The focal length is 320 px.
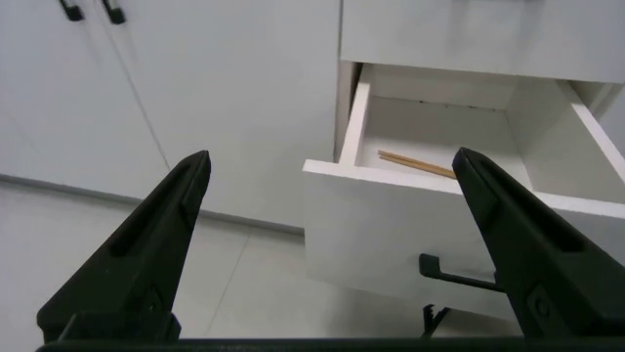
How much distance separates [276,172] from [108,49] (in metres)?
0.370

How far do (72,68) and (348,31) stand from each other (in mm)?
530

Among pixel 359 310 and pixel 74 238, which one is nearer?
pixel 359 310

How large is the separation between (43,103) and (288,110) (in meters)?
0.557

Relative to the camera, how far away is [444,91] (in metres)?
0.676

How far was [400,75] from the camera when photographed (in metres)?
0.670

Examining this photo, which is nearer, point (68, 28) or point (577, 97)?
point (577, 97)

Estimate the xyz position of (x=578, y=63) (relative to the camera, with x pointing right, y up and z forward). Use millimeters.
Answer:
(352, 155, 416)

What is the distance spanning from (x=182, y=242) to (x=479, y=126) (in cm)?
67.0

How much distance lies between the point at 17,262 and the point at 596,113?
1.295 meters

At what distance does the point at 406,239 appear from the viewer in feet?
1.141

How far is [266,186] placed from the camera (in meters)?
0.698

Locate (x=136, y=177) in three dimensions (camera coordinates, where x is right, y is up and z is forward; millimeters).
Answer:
(-427, 10, 788)

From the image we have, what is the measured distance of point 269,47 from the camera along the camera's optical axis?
0.491m

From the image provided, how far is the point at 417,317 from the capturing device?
72.1 cm

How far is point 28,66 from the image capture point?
0.631m

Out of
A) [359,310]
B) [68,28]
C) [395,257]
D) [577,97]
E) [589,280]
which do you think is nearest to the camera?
[589,280]

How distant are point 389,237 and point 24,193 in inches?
46.57

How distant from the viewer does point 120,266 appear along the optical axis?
7.5cm

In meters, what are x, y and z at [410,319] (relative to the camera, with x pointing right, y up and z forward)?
(0.224, -0.306, 0.712)

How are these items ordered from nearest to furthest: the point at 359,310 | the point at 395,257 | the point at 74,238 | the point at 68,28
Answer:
1. the point at 395,257
2. the point at 68,28
3. the point at 359,310
4. the point at 74,238

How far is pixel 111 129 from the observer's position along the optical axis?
2.275ft

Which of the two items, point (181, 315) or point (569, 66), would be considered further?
point (181, 315)
